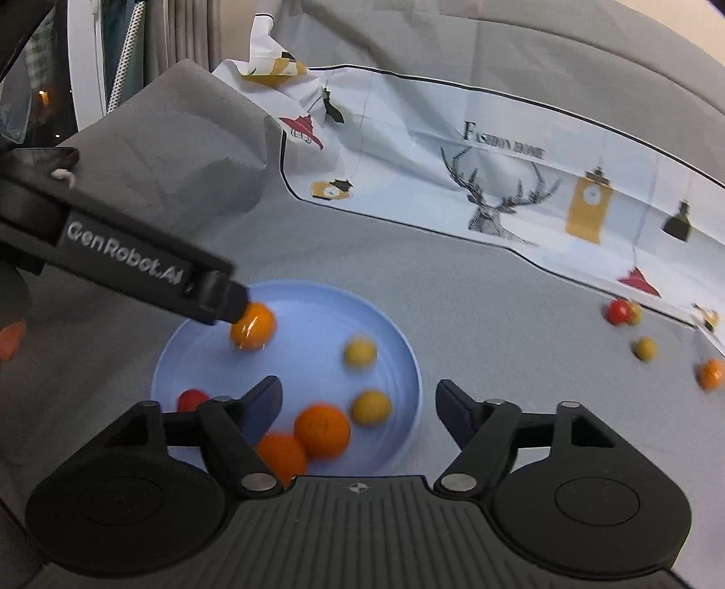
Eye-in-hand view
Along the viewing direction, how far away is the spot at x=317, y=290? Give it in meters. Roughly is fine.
I'd say 0.29 m.
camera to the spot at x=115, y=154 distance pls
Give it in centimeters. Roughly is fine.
I'd estimate 23 cm.
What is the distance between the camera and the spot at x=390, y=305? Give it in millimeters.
I'd estimate 317 mm.
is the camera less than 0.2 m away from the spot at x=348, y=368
No
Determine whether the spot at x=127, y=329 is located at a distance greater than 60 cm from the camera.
No
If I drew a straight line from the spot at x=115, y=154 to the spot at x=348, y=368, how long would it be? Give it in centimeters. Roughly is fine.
Looks like 29 cm.
